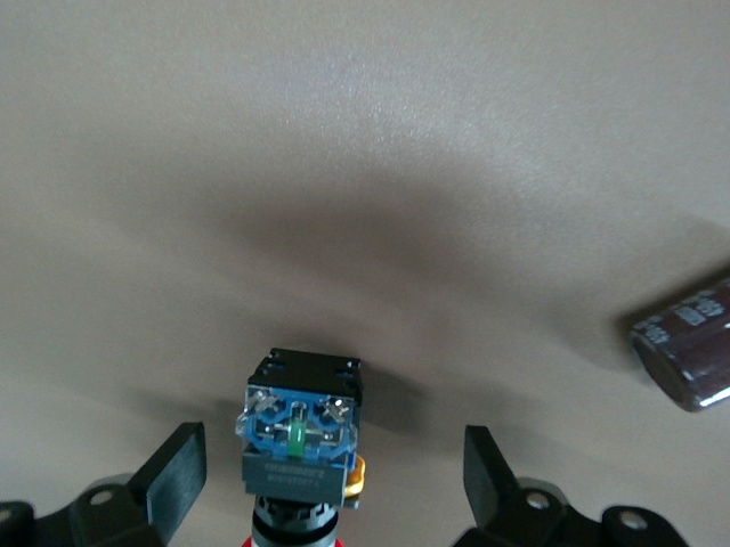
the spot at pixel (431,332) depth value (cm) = 15.1
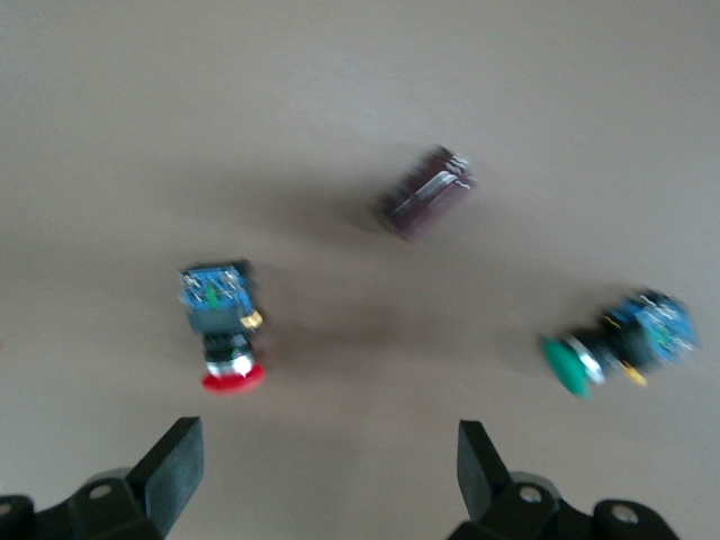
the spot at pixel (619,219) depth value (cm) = 26.5
